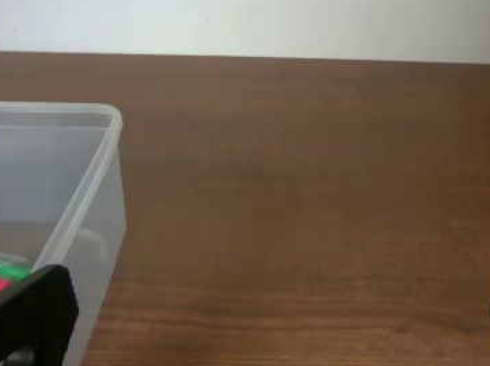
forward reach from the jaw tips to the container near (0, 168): 19.5 cm
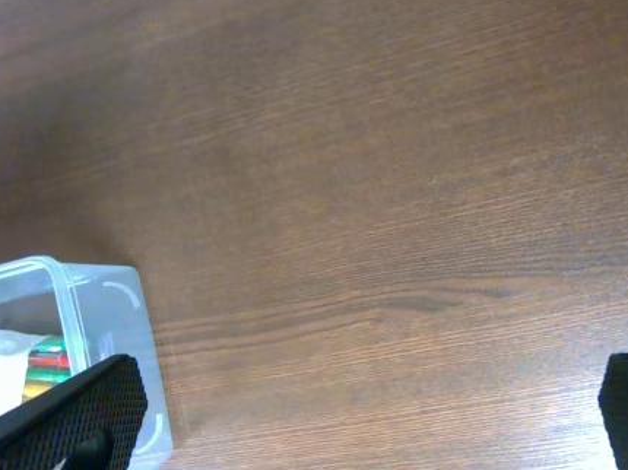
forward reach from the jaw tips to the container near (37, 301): 26.8 cm
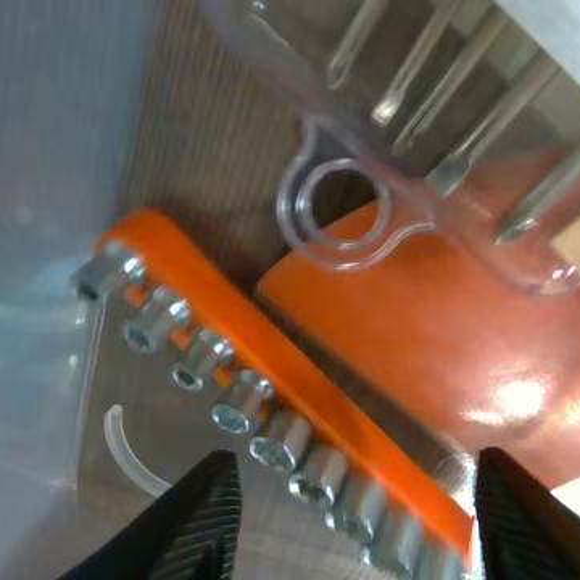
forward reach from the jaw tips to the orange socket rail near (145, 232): 3.6 cm
